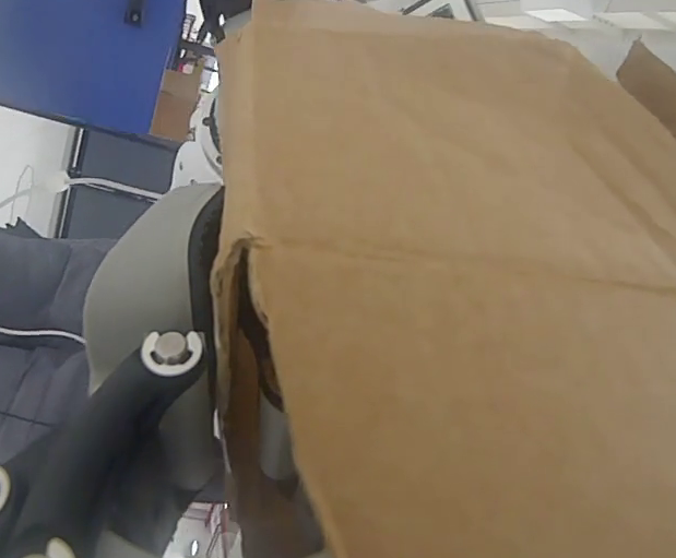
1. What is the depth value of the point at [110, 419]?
It's roughly 3.0 inches from the lens.
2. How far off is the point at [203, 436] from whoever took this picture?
Depth: 3.5 inches.
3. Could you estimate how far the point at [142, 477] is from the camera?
Its depth is about 3.1 inches.
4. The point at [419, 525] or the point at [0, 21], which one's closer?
The point at [419, 525], by the look of it.
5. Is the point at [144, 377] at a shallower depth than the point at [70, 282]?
yes
